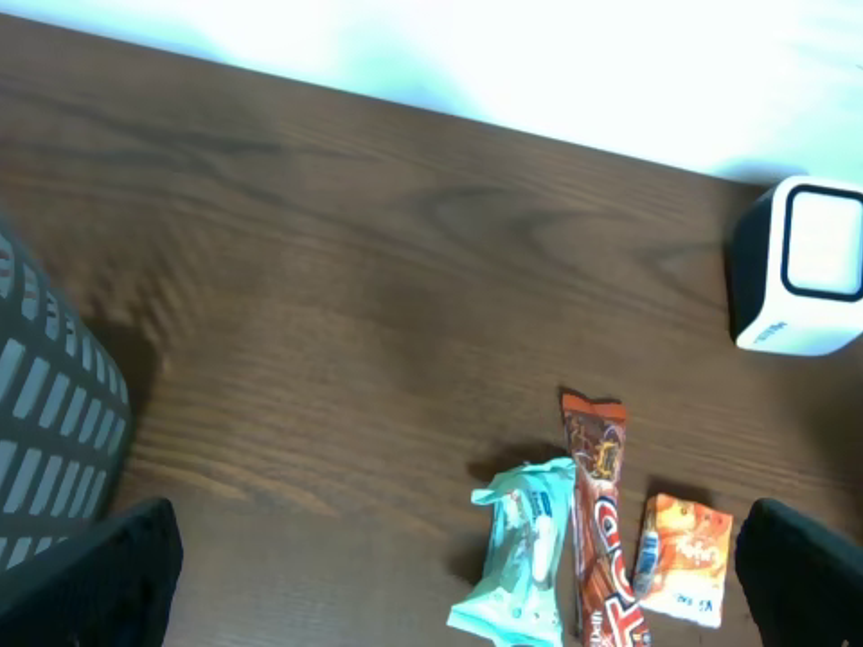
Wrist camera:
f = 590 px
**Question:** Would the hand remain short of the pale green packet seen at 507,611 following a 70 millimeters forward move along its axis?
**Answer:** yes

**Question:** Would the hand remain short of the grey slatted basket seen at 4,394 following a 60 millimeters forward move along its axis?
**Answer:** yes

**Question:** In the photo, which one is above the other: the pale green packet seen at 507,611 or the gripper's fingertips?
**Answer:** the gripper's fingertips

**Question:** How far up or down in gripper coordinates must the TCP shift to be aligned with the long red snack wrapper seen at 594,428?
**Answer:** down by 7.4 inches

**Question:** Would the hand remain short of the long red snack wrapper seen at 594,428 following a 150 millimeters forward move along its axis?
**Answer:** yes

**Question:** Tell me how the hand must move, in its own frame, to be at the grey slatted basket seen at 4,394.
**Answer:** left by 7.0 inches, down by 2.1 inches, forward by 4.8 inches

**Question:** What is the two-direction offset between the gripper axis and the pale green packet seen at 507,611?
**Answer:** right by 1.2 inches, down by 9.3 inches

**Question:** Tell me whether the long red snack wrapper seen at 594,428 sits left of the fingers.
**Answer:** no

